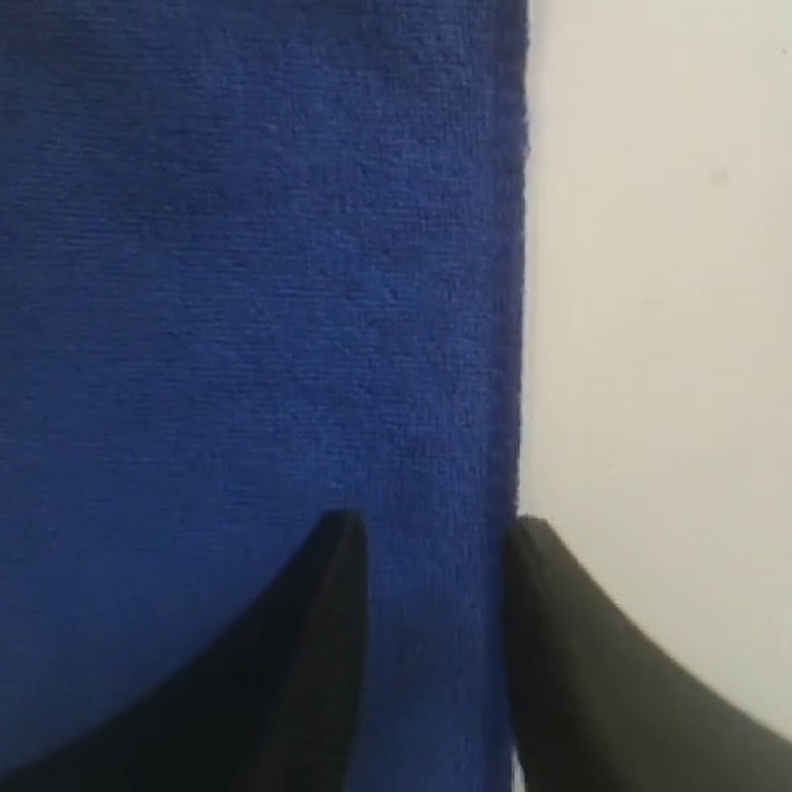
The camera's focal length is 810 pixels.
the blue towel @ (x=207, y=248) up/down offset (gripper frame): 4.2cm up
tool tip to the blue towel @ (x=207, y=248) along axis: 3.3cm
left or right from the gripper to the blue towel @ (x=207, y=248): Left
